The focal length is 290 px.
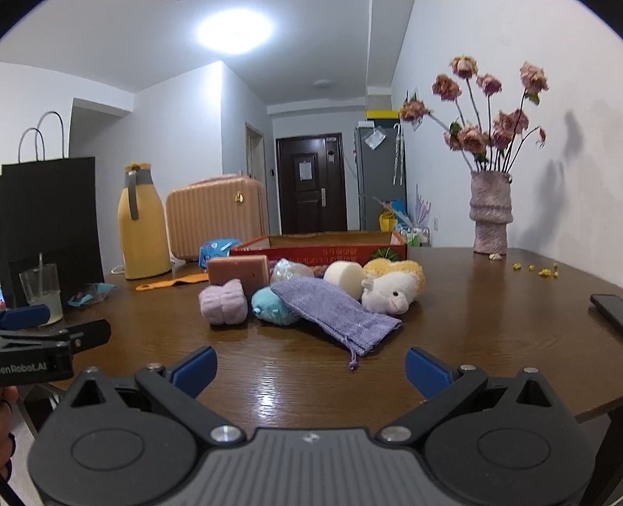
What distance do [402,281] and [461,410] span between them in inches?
11.72

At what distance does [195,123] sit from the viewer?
2.69 metres

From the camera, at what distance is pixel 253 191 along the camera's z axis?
0.78 metres

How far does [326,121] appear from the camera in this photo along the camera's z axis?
446.0 centimetres

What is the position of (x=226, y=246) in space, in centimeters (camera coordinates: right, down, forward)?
(-21.8, -8.8, 70.4)

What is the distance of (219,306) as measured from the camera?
0.34 m

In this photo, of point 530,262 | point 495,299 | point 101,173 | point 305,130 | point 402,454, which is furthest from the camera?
point 305,130

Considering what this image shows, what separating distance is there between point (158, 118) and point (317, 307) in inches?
142.74

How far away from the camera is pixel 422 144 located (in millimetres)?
2106

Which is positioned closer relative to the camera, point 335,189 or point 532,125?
point 532,125

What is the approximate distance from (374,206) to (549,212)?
8.515 ft

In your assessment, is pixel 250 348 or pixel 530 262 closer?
pixel 250 348

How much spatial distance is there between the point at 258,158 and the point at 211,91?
159.8 cm

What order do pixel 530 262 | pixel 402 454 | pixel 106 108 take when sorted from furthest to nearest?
1. pixel 106 108
2. pixel 530 262
3. pixel 402 454

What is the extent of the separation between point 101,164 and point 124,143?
515mm

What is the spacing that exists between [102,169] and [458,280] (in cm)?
426.7

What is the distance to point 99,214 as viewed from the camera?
314.1 cm

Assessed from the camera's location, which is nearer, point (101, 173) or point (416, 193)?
point (416, 193)

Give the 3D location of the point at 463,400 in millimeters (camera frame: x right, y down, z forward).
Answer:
(42, 33, 67)

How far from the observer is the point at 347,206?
484.4 centimetres

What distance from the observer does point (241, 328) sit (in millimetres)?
348

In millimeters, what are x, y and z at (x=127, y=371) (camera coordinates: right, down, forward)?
(-192, 93, 247)

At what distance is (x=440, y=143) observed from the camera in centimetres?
165.2
